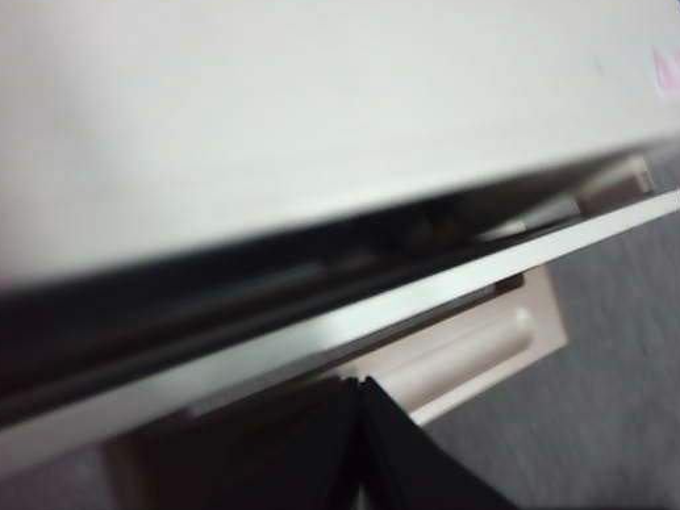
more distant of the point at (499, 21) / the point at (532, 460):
the point at (532, 460)
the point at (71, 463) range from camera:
11 in
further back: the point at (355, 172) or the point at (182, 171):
the point at (355, 172)
